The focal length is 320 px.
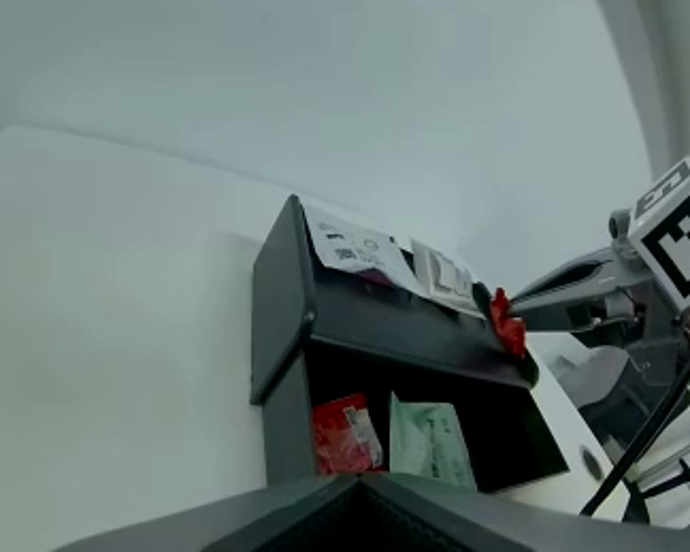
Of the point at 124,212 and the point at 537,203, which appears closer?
the point at 124,212

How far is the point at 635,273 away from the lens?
17.9 cm

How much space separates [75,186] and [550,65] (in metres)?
0.711

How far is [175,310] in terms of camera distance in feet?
0.719

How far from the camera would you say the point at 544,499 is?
26.0cm

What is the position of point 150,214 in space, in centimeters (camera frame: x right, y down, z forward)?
(-18.2, -6.1, 27.8)

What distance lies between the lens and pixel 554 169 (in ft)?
2.169

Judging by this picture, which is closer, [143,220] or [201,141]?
[143,220]

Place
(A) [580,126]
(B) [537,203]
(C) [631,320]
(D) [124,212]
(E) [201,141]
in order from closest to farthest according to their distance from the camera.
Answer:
1. (C) [631,320]
2. (D) [124,212]
3. (E) [201,141]
4. (A) [580,126]
5. (B) [537,203]

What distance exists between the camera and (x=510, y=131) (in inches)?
21.53

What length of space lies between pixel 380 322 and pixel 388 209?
1.331 ft

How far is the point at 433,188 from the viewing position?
1.908 feet

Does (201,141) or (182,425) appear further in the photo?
(201,141)

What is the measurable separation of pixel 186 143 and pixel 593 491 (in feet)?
2.321

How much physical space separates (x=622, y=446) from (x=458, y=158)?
173.4 cm

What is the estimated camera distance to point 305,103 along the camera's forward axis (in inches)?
15.94

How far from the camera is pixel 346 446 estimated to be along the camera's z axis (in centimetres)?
18.2

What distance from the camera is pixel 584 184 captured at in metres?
0.740

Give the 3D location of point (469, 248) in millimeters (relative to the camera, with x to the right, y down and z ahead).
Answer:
(297, -71, 742)

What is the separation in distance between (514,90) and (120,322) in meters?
0.639

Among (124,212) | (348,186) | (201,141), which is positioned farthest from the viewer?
(348,186)

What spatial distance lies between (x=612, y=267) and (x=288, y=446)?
26.4cm

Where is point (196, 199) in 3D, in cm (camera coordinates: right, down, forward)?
(-16.0, -8.6, 33.4)
